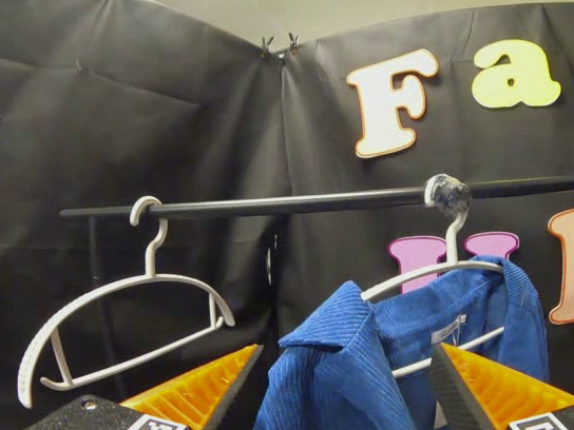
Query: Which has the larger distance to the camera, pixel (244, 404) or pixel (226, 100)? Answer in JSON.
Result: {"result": "pixel (226, 100)"}
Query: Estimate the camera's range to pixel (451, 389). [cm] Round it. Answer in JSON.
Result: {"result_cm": 11}
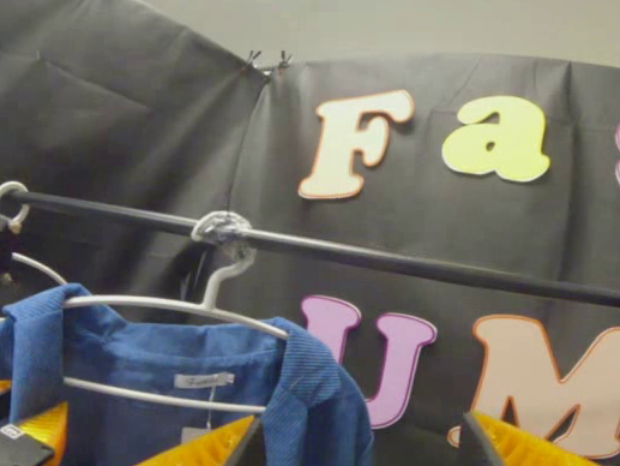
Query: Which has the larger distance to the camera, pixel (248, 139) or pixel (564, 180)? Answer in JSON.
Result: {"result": "pixel (248, 139)"}
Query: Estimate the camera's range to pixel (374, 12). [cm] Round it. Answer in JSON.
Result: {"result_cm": 109}
